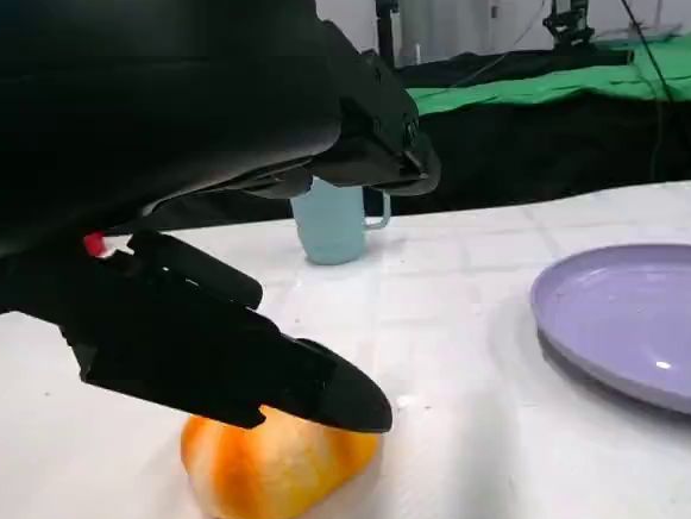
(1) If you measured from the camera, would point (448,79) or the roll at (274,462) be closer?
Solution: The roll at (274,462).
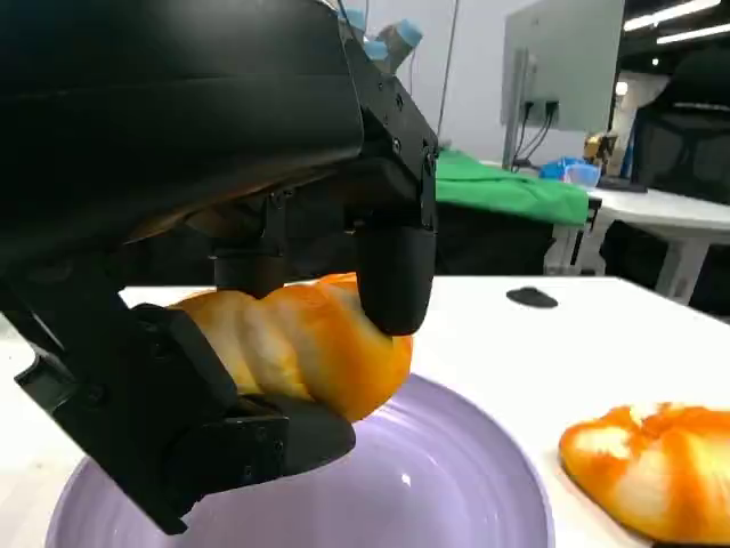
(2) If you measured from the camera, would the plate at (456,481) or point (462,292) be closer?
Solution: The plate at (456,481).
